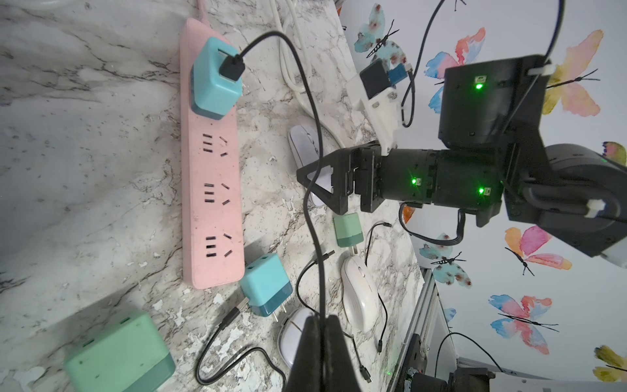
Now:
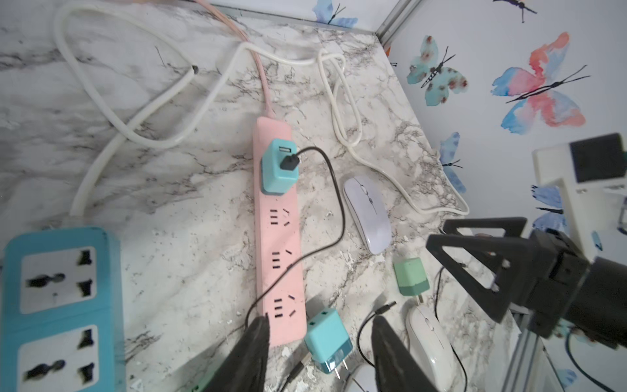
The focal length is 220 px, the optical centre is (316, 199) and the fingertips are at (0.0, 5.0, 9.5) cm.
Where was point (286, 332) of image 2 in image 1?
[220, 273]
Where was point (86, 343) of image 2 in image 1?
out of view
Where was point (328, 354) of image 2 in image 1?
[267, 297]
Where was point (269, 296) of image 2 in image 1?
[199, 233]
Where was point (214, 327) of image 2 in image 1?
[119, 269]
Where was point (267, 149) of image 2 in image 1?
[201, 52]
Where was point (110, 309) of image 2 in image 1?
out of view
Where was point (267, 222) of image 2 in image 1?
[198, 147]
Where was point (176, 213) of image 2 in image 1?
[53, 115]
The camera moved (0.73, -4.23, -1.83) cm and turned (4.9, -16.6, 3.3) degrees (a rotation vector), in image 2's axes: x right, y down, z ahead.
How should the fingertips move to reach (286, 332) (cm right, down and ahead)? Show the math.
Same point in image 1: (220, 273)
Lens distortion: small, but non-square pixels can throw off triangulation
Depth by eye ≈ 21.1 cm
Right of the camera ≈ -2.9 cm
Down from the camera ≈ 11.9 cm
Offset = (right, down, depth) - fingertips = (-2.9, 11.9, 21.1) - (0.0, 5.0, 9.5) = (-2.9, 6.9, 11.6) cm
Between the fingers? no
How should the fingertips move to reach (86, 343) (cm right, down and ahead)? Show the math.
Same point in image 1: out of view, so can't triangulate
Depth by eye ≈ 14.2 cm
Right of the camera ≈ -15.0 cm
Down from the camera ≈ 8.7 cm
Offset = (right, down, depth) - fingertips = (-15.0, 8.7, 14.2) - (0.0, 5.0, 9.5) = (-15.0, 3.7, 4.7) cm
Between the fingers? no
